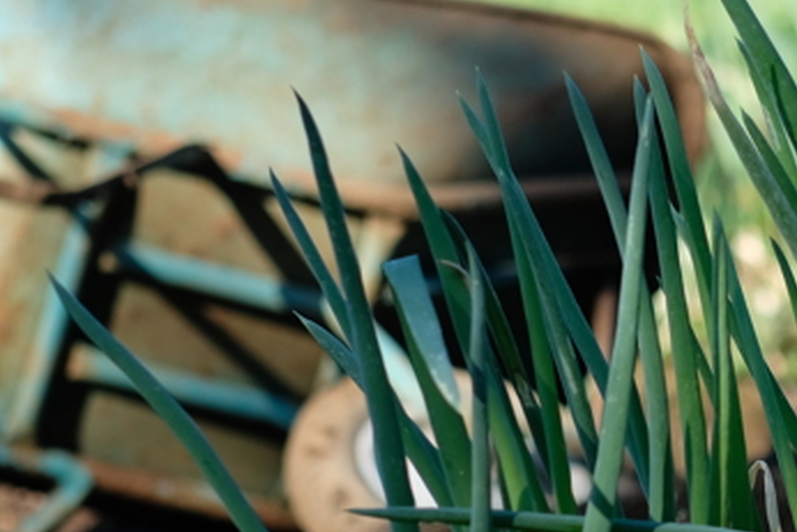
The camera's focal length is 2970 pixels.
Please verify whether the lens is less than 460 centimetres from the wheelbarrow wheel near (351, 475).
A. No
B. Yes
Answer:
B.
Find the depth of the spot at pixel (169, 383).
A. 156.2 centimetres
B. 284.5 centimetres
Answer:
B.
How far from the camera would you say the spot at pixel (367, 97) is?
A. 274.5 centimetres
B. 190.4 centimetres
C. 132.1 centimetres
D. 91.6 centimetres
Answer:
A.
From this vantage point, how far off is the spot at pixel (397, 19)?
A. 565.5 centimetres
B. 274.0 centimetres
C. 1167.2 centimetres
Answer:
B.
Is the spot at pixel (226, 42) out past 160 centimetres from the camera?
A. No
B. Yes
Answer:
B.
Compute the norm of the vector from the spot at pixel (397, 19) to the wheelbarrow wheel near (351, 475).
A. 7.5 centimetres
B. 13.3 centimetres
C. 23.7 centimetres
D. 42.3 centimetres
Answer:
D.
